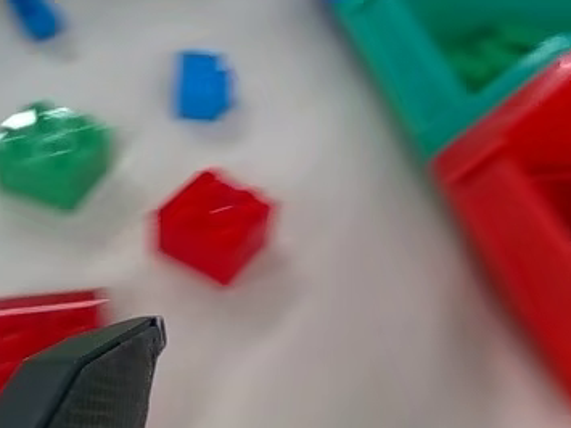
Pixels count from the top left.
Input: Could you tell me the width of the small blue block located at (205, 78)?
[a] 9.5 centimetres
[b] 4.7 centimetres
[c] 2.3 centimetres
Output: c
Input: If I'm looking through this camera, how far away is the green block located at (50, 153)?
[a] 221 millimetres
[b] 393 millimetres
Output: a
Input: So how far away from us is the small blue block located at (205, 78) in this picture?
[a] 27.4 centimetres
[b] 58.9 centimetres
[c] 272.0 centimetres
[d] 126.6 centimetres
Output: a
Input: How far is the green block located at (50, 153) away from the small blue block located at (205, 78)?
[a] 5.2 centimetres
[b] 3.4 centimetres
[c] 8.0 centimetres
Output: c
